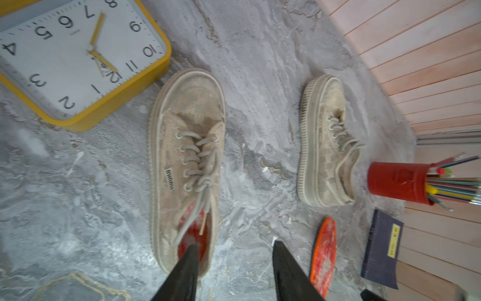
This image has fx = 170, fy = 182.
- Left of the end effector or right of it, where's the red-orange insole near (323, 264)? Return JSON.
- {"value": "right"}
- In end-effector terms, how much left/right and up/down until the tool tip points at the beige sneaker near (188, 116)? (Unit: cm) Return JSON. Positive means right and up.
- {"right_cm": -5.7, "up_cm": 3.4}
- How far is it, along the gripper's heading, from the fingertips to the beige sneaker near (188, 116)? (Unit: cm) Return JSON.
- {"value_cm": 13.7}
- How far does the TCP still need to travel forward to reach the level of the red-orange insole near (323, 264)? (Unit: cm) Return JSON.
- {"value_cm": 16.7}
